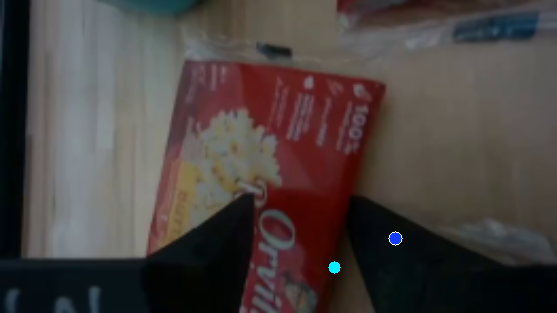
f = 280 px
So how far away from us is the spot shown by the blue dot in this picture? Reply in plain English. The distance from the camera to the spot shown by the blue dot is 7.0 cm.
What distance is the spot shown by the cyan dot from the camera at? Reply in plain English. In this image, the depth of the spot shown by the cyan dot is roughly 10.1 cm.
